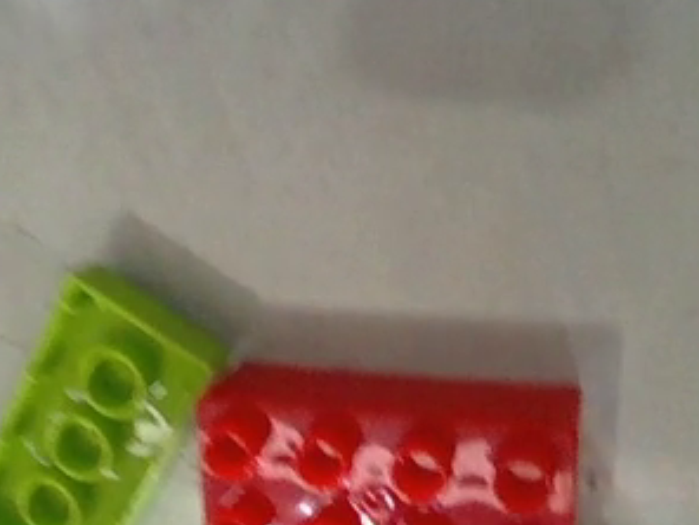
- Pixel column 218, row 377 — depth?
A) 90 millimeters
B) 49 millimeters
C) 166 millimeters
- C)
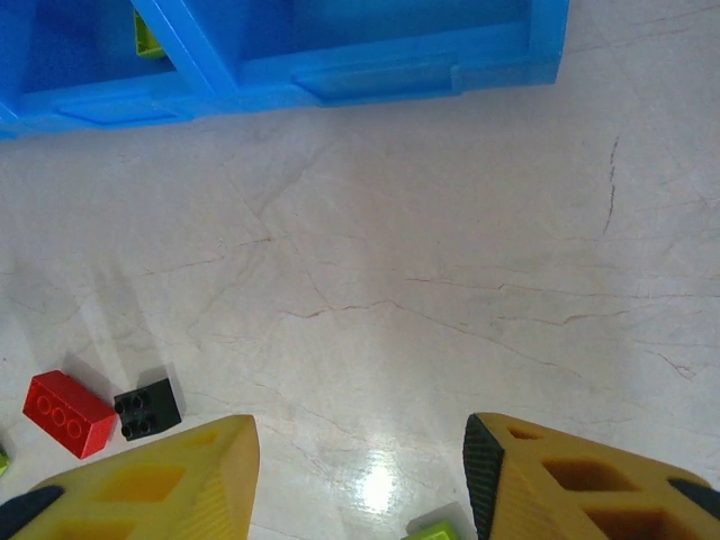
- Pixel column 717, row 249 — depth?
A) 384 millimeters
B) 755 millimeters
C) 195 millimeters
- C)
